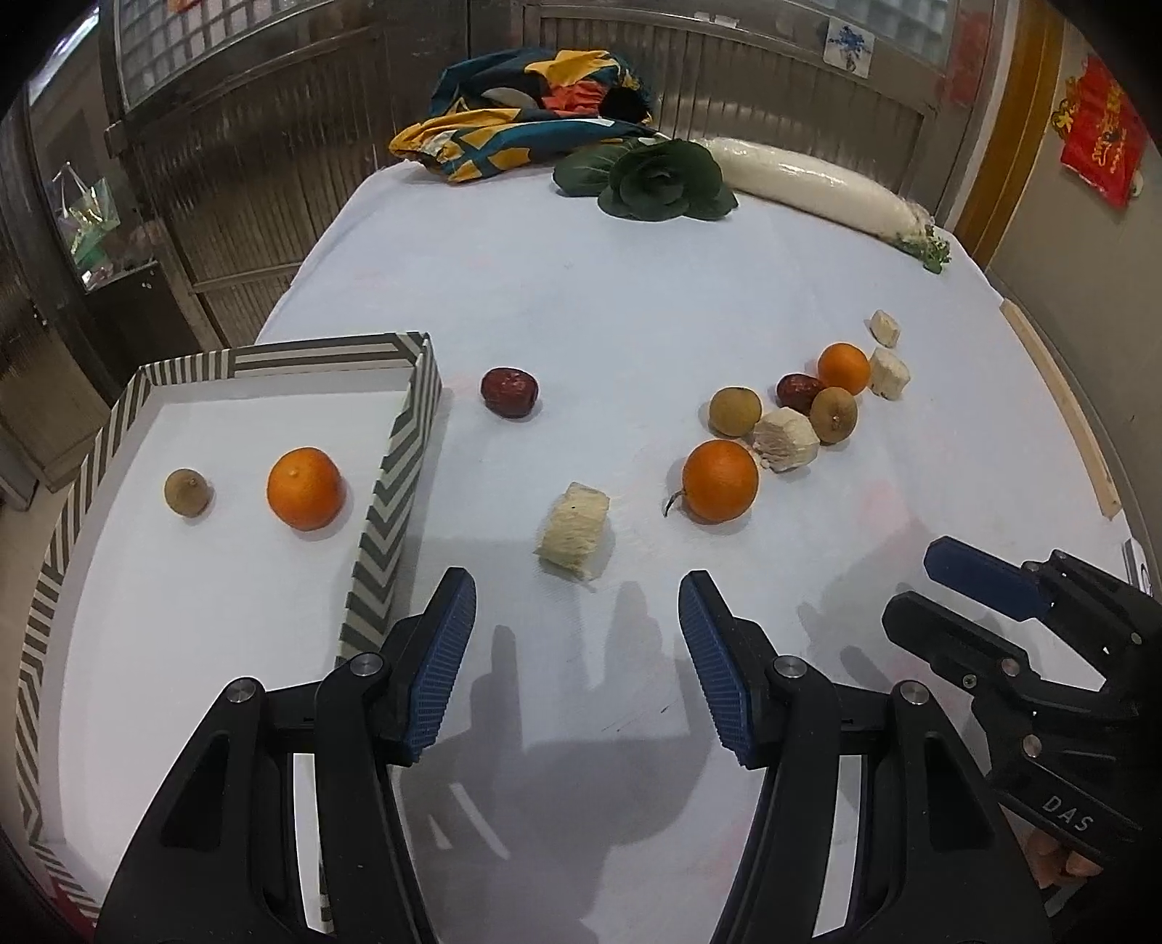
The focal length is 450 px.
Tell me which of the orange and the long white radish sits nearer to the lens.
orange
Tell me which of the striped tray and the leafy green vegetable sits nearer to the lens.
striped tray
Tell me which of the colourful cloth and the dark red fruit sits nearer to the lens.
dark red fruit
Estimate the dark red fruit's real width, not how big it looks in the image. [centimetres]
2.7
